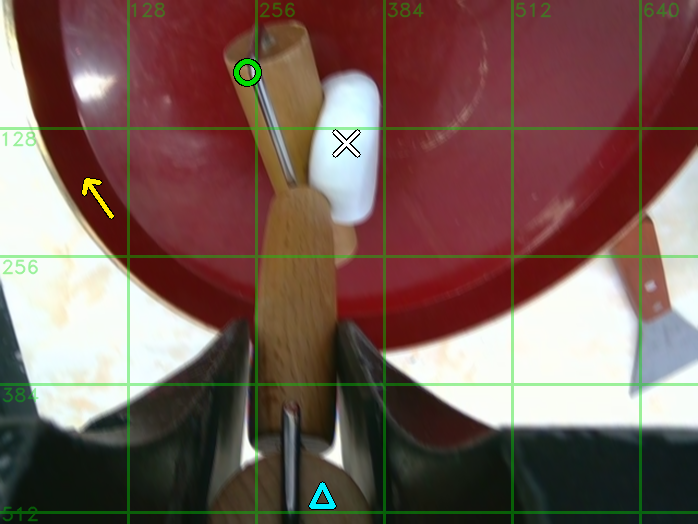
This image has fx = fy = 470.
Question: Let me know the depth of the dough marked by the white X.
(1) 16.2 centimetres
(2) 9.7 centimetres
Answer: 1

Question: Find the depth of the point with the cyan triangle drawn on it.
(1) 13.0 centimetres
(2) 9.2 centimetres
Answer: 2

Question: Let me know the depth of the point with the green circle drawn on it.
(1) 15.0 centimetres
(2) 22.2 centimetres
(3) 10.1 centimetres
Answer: 1

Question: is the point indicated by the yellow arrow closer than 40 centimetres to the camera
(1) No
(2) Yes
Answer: 2

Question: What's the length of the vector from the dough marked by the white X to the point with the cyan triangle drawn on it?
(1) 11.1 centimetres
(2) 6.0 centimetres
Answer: 1

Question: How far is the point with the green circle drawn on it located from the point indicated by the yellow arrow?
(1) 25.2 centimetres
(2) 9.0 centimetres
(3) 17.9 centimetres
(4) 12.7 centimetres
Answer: 2

